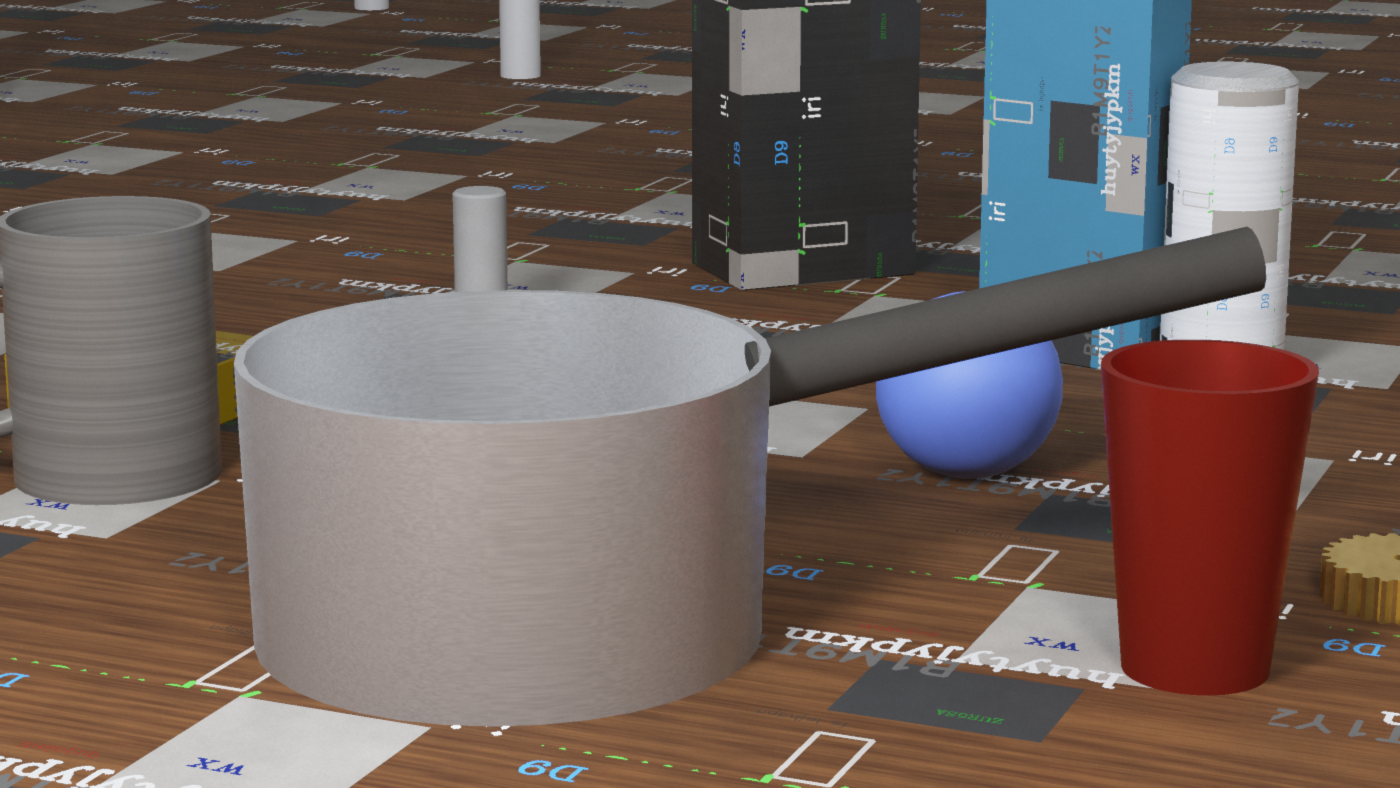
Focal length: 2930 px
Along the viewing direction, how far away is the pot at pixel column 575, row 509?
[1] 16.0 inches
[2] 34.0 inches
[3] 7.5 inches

2

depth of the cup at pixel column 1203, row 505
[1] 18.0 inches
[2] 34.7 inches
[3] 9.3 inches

2

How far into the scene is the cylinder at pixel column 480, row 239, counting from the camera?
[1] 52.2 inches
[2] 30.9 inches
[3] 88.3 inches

1

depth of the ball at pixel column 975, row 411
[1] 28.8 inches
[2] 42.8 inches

2

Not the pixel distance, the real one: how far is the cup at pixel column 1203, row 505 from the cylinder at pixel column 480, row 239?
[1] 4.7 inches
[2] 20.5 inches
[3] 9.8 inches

2

